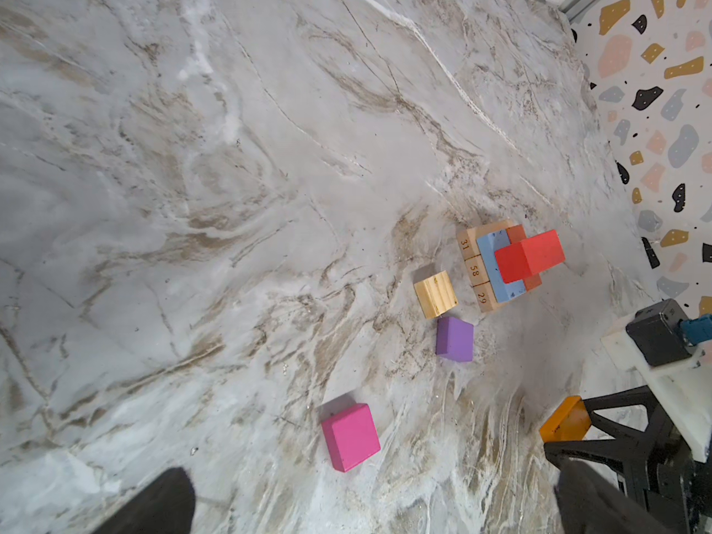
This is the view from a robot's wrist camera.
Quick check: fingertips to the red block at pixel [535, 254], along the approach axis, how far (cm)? 23.6 cm
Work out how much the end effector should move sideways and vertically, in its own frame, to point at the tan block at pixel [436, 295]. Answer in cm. 5.1 cm right and 6.6 cm down
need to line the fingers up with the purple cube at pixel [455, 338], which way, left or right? right
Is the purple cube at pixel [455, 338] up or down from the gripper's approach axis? down
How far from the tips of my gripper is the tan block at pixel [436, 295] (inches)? 8.9 in
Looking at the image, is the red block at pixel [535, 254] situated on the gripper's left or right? right
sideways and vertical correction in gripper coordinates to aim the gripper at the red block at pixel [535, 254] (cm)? 13.9 cm right and 4.3 cm down
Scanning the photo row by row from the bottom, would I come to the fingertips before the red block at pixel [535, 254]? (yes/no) yes
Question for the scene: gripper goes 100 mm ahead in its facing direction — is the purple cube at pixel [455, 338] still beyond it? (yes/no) yes
